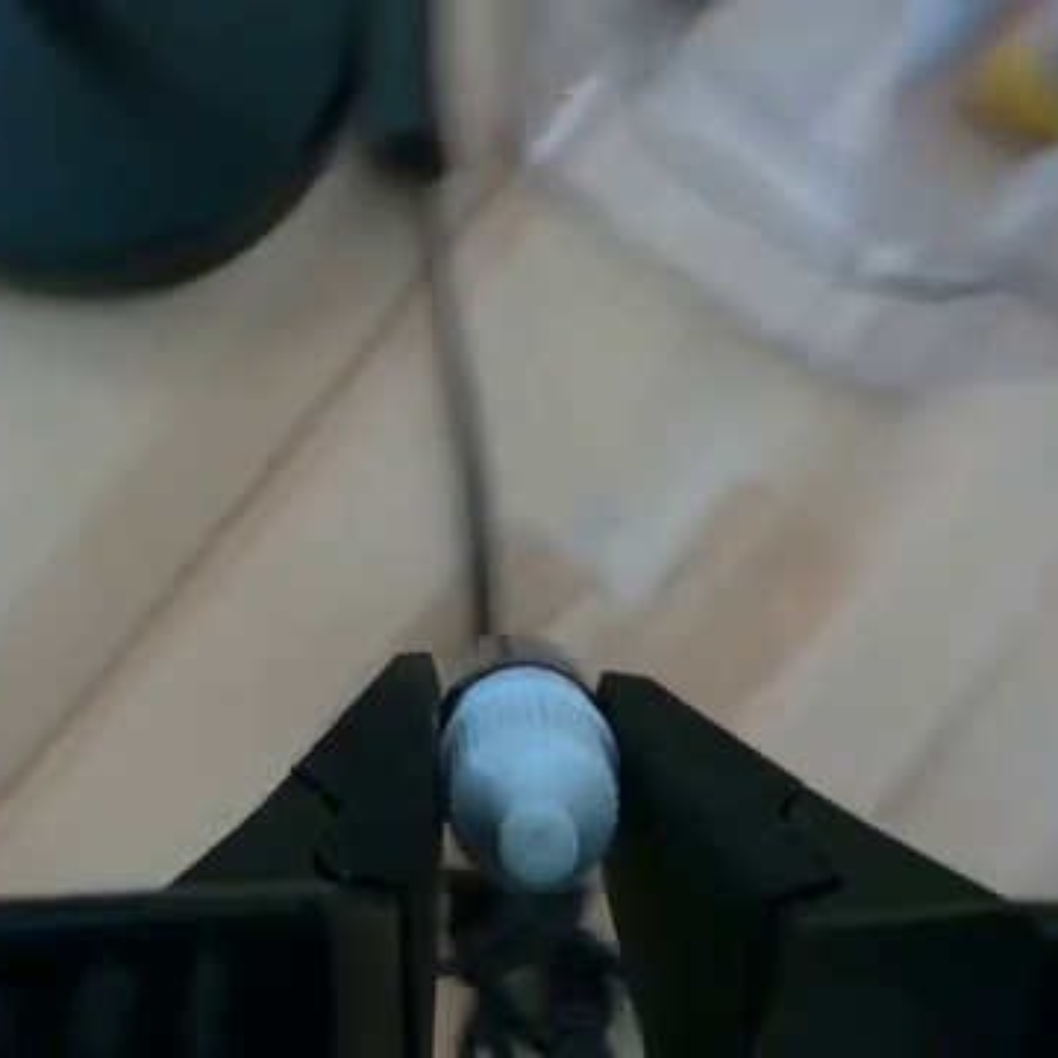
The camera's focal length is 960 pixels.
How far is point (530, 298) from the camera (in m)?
0.265
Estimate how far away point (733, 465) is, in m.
0.266
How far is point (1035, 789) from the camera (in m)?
0.270
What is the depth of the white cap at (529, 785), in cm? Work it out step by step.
Real span ≈ 2.1 cm
Edges: (529, 665), (529, 886)
Span in the image = 886 − 665 = 221 px
Distance = focal length × real span ÷ span in the image = 960 × 2.1 ÷ 221 = 9.1 cm
